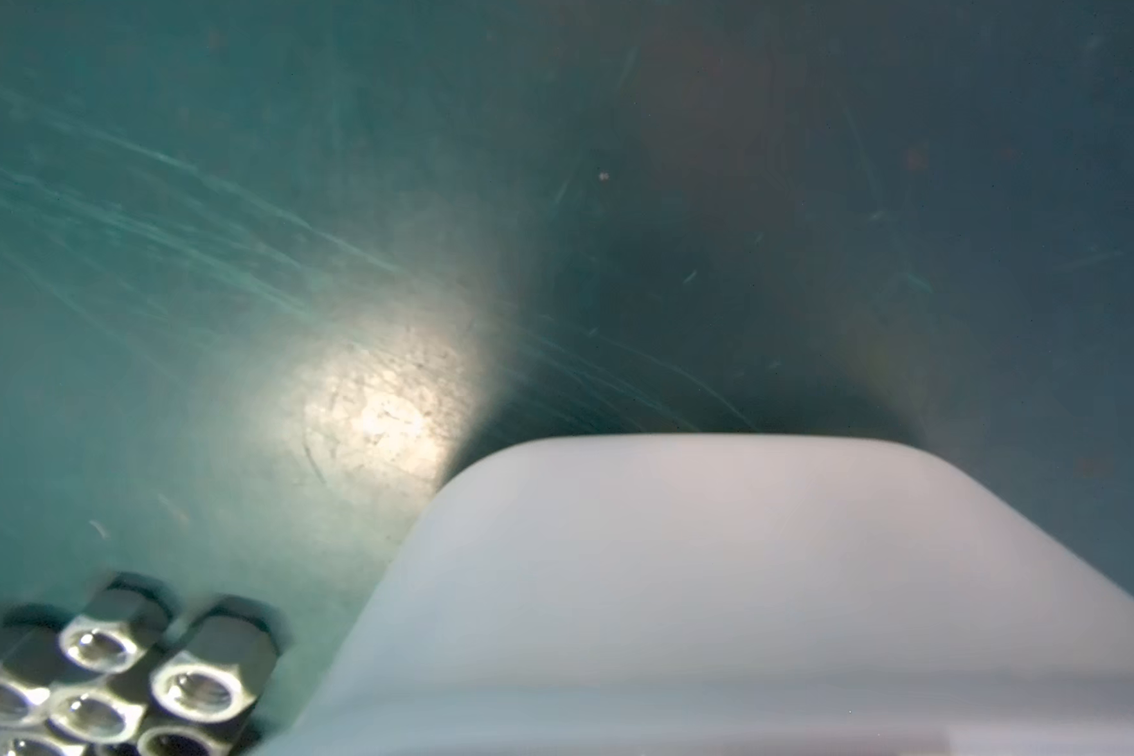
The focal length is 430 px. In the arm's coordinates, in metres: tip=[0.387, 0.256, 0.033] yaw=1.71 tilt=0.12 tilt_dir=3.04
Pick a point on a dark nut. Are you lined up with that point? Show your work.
Dark nut: at (207, 682)
Spot straight below the gripper: (597, 545)
Gap right in the image ≈ -0.108 m
Gap up in the image ≈ -0.040 m
Image right, in the arm's axes = (cos(yaw), sin(yaw)) = (cos(1.71), sin(1.71)) = (-0.139, 0.990)
Image up, in the arm's axes = (-sin(yaw), cos(yaw)) = (-0.990, -0.139)
Move = gap right × image right + gap up × image up = -0.108 × (-0.139, 0.990) + (-0.040) × (-0.990, -0.139) = (0.055, -0.101) m
Goal = tip + move = (0.387, 0.256) + (0.055, -0.101) = (0.442, 0.155) m
Length of the move = √(0.055² + (-0.101)²) = 0.115 m
Lined up (within 0.02 m)? 0.115 ≥ 0.02, so no
